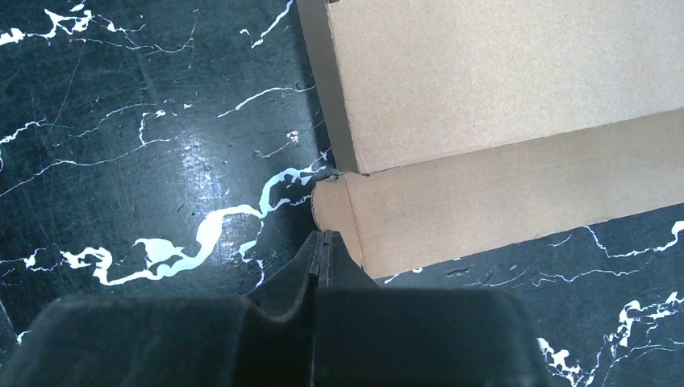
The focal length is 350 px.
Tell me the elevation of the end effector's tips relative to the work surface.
0.041 m.
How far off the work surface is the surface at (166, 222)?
0.000 m.
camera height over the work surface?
0.187 m.
